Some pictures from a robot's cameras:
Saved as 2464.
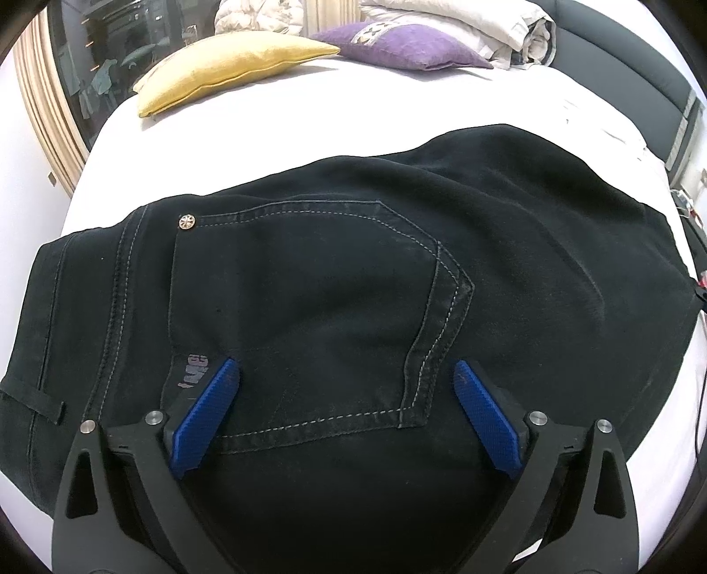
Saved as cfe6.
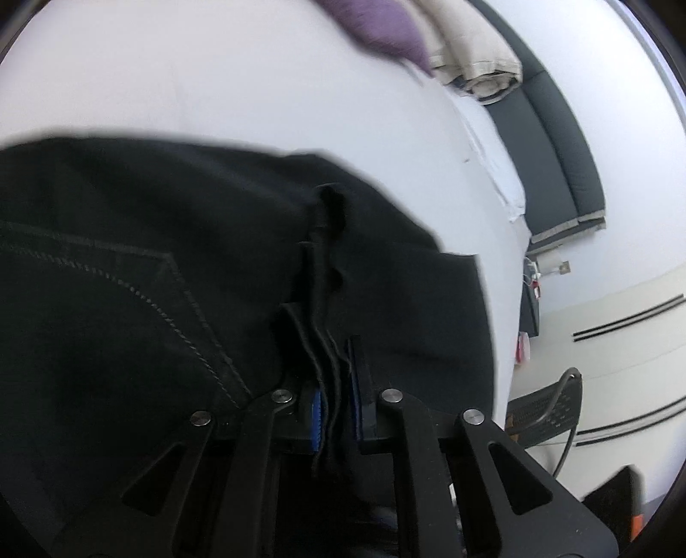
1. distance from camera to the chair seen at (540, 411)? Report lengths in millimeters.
545
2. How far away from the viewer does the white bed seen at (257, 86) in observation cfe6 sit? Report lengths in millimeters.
159
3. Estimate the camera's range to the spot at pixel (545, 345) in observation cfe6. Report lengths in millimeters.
1219
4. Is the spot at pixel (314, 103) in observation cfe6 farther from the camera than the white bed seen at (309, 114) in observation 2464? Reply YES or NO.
NO
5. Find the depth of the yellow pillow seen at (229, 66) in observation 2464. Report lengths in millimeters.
329
